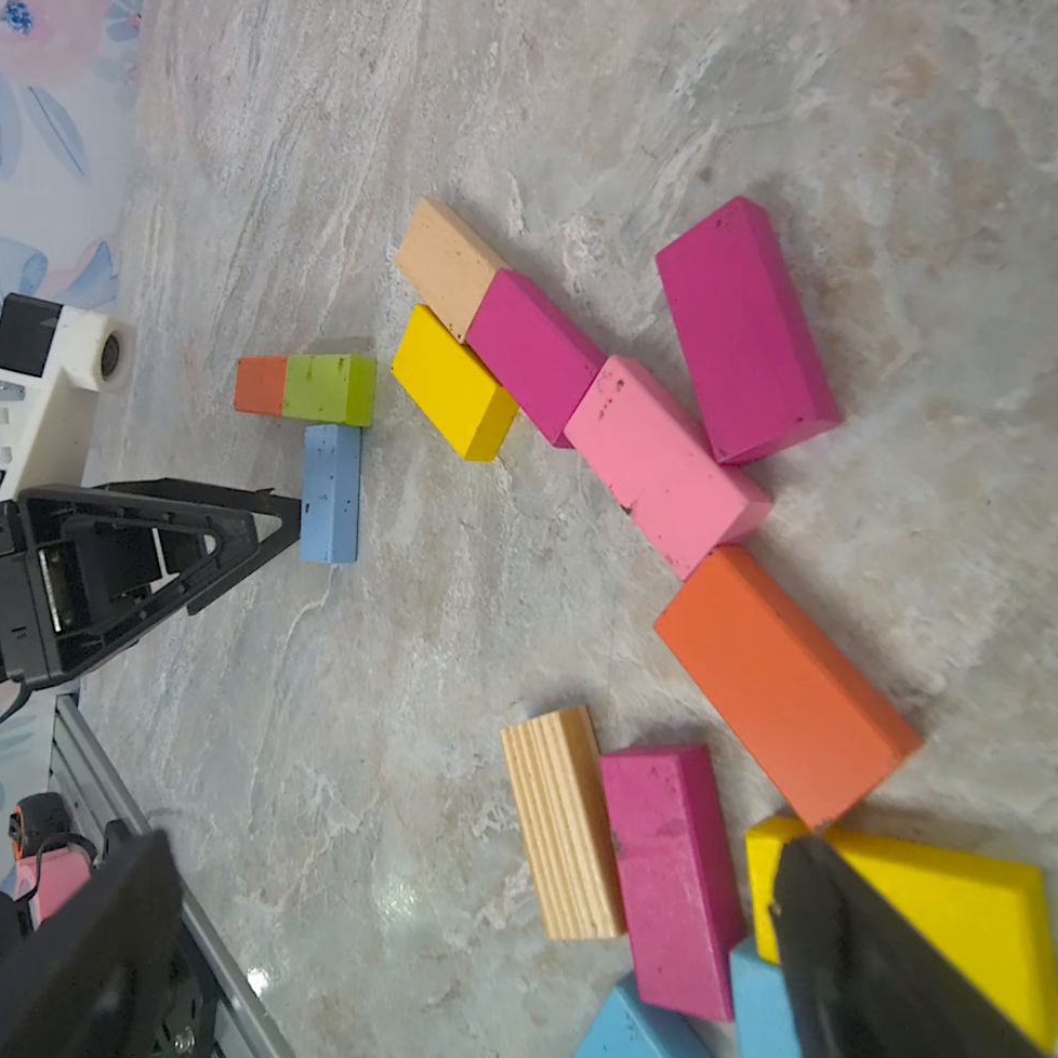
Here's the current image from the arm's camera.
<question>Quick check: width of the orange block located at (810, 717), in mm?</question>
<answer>32 millimetres</answer>
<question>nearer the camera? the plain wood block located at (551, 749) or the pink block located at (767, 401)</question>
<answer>the pink block</answer>
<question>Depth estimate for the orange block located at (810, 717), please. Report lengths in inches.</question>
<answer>6.7 inches</answer>
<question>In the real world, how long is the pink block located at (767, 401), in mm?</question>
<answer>63 millimetres</answer>
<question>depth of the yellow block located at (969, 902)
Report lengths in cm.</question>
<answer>14.6 centimetres</answer>
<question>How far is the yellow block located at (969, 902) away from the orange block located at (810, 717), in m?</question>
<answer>0.042 metres</answer>
